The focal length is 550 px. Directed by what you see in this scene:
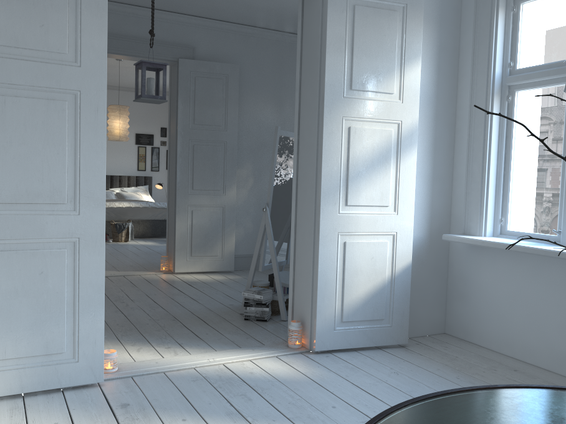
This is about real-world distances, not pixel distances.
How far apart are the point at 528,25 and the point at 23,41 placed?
9.63 ft

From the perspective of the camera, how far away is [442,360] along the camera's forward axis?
3.41 meters

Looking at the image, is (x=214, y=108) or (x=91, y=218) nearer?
(x=91, y=218)

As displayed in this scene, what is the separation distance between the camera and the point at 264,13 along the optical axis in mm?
5799

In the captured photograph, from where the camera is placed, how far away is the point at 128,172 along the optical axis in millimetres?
11380

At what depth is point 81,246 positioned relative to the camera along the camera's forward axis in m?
2.76

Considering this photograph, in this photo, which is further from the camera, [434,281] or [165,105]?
[165,105]

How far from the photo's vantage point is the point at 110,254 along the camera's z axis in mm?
7484

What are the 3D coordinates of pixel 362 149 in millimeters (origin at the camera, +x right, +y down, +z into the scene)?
(499, -395, 3458)

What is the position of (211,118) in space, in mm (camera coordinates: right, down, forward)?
(-794, -1032, 6125)

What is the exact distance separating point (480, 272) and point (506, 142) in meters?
0.89

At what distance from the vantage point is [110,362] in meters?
3.00

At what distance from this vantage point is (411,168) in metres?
3.58

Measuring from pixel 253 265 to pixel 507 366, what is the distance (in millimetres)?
1968

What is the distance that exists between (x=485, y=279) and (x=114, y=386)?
243 cm

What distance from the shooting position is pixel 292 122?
22.1 feet

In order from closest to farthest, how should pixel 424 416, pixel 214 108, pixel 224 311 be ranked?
pixel 424 416
pixel 224 311
pixel 214 108

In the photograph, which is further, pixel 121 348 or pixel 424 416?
pixel 121 348

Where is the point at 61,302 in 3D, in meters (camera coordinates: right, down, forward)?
(-1.09, 0.45, 2.73)

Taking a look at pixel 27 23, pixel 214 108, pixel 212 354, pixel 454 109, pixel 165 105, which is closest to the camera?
pixel 27 23

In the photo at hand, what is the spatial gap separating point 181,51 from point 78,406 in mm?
4324

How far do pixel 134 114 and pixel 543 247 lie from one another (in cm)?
965

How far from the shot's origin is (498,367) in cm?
330
